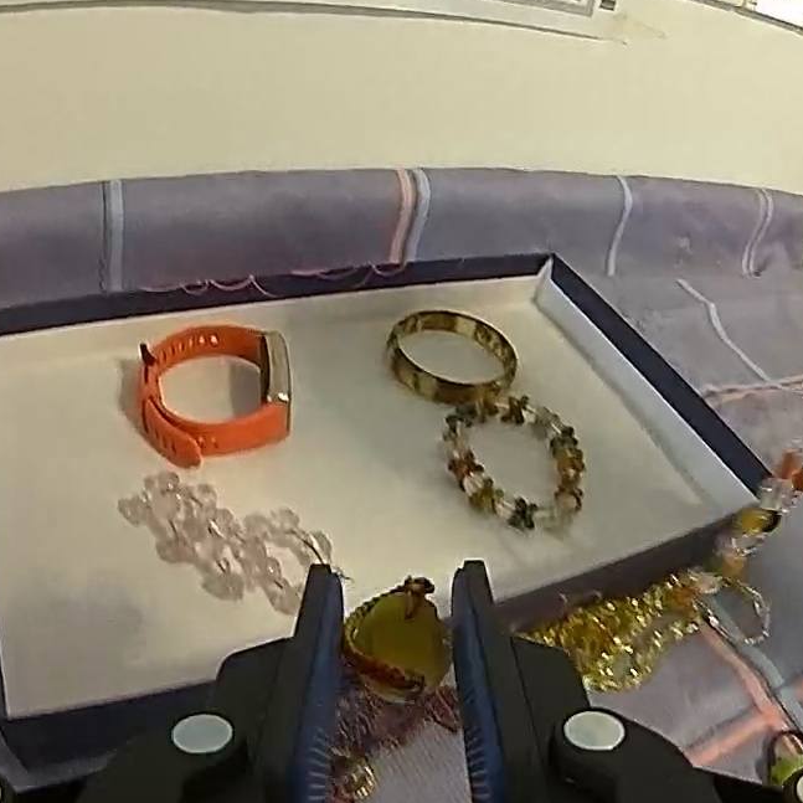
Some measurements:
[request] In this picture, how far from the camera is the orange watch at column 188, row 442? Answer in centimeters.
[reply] 27.1 centimeters
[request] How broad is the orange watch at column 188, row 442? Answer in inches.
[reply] 2.3 inches
